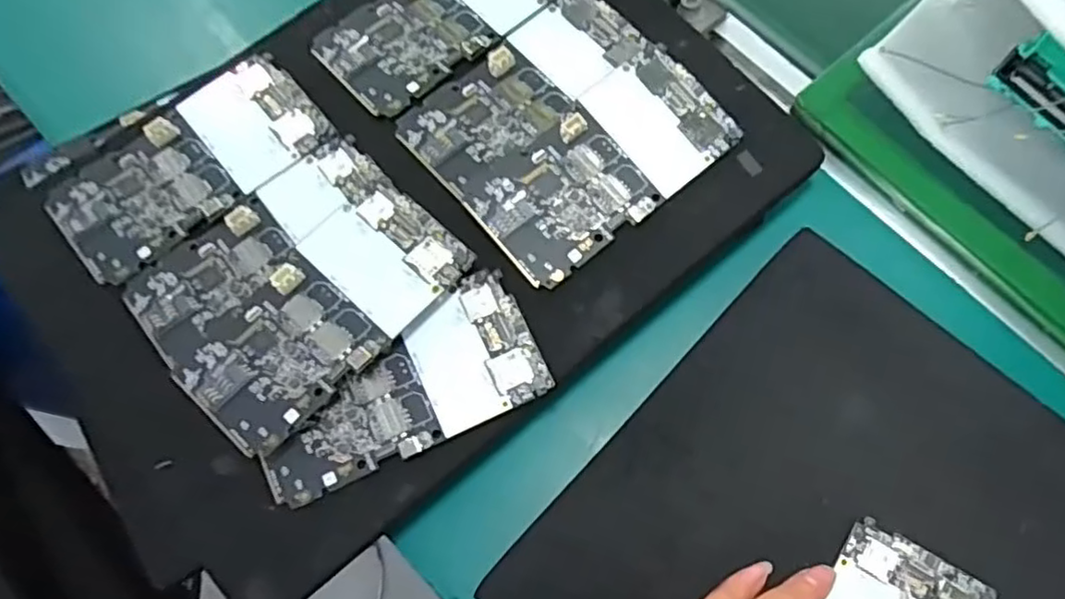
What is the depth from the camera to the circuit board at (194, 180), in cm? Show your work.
Edges: (68, 244), (299, 86)
True span parallel to the image plane ≈ 13.7 cm
Apparent span = √((299 − 68)² + (244 − 86)²) = 280 px
Focal length ≈ 660 px
Depth = focal length × true span ÷ apparent span = 660 × 13.7 ÷ 280 = 32.3 cm
